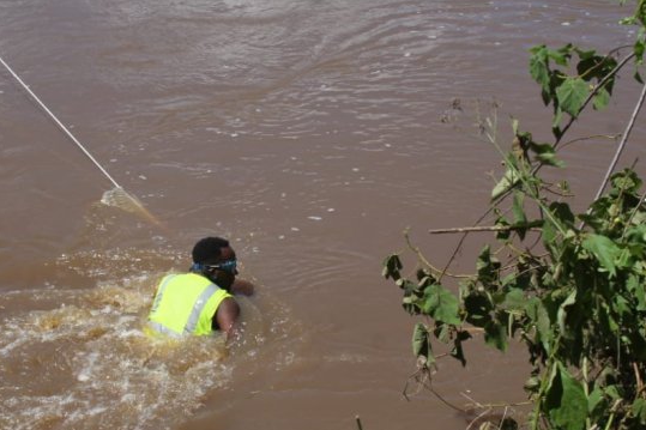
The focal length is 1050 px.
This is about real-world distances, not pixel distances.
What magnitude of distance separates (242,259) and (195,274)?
3.26ft

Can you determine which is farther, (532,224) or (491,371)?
(491,371)

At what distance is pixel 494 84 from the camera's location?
9.07m

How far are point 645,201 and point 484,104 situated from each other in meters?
5.22

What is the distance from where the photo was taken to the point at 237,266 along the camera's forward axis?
6.57 m

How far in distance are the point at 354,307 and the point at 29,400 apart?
1.97 m

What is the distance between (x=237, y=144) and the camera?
815cm

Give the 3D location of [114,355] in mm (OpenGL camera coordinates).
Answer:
(-1144, -770, -5668)

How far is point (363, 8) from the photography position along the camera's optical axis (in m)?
10.8

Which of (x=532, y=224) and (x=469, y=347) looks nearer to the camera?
(x=532, y=224)

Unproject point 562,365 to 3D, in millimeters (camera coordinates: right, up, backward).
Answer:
(564, -357, -2509)

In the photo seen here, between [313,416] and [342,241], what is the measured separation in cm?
181

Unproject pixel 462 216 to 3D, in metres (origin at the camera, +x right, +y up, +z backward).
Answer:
(0.94, -0.01, -7.20)

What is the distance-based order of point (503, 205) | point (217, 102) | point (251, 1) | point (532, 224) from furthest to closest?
point (251, 1)
point (217, 102)
point (503, 205)
point (532, 224)

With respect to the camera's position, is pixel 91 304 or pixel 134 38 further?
pixel 134 38

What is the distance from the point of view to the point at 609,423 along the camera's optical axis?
9.35ft

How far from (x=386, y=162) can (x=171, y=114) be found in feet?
6.37

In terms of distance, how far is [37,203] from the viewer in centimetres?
732

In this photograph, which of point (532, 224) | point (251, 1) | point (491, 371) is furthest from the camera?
point (251, 1)

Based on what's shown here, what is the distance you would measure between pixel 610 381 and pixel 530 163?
65cm

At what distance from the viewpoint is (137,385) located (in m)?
5.45

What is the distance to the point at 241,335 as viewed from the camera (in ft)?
18.8

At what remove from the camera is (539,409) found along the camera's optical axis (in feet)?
8.41
